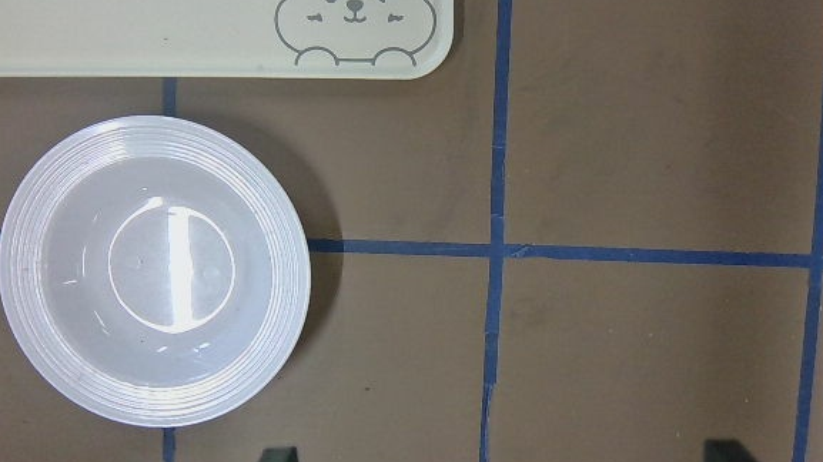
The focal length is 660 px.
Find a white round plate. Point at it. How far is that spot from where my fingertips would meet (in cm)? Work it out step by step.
Where the fingertips would meet: at (496, 458), depth ≈ 16.0 cm
White round plate: at (154, 251), depth ≈ 49.2 cm
Ahead = object depth - fingertip depth = 49.2 - 16.0 = 33.2 cm
Right of the fingertips ≈ -22.9 cm
Down from the fingertips ≈ -3.4 cm
Distance = √(ahead² + right² + down²) = √(33.2² + (-22.9)² + (-3.4)²) = 40.5 cm
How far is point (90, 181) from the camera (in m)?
0.468
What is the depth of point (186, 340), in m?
0.496
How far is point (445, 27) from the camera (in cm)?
47.6
